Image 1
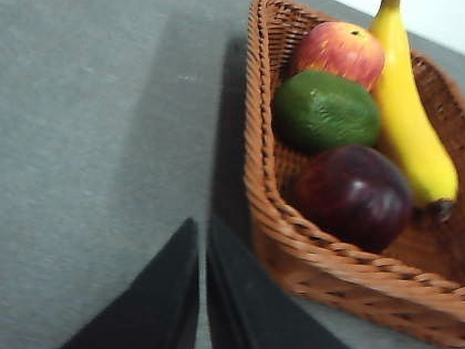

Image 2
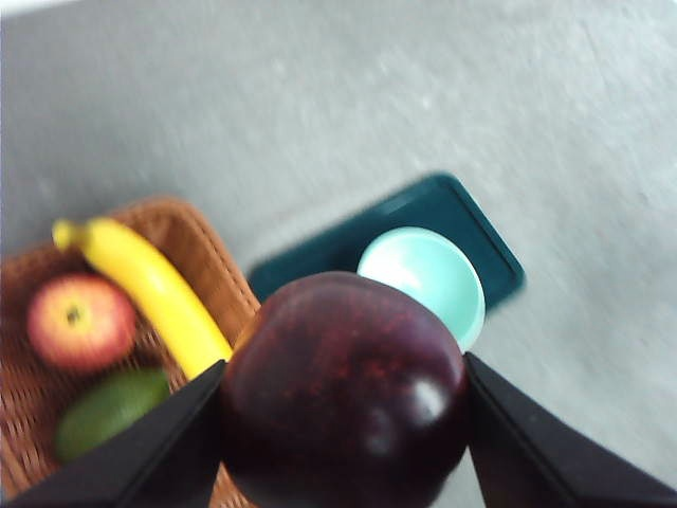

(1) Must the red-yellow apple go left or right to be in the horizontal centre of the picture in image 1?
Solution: left
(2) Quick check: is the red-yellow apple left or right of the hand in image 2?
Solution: left
